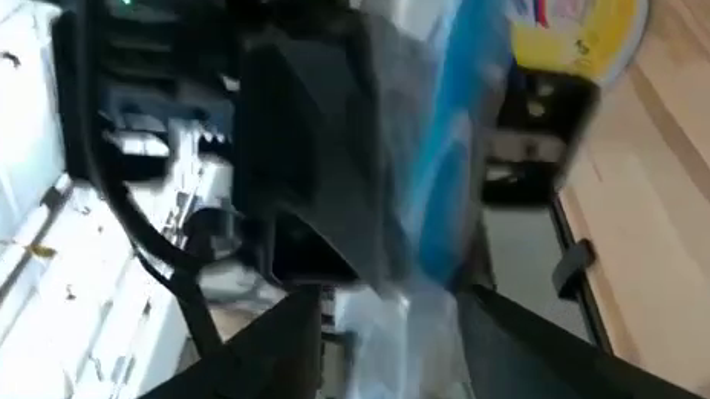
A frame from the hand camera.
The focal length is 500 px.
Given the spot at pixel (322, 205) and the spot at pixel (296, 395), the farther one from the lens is the spot at pixel (322, 205).
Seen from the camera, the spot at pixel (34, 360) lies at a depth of 3608 mm.
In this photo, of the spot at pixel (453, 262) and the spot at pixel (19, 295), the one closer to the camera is the spot at pixel (453, 262).
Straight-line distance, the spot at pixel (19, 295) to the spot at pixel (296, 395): 4243 mm.
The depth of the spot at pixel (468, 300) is 97 mm.
